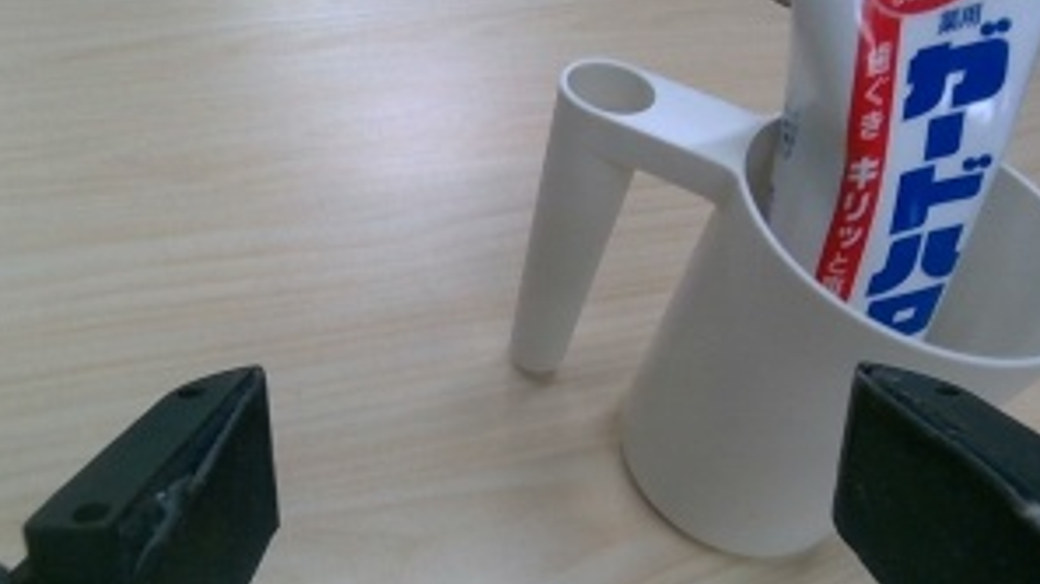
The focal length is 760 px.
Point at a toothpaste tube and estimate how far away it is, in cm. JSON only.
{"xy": [922, 15], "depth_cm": 13.3}
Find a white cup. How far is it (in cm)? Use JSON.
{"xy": [737, 396], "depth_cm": 16.6}
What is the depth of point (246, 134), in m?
0.288
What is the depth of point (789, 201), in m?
0.163
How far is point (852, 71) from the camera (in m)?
0.135
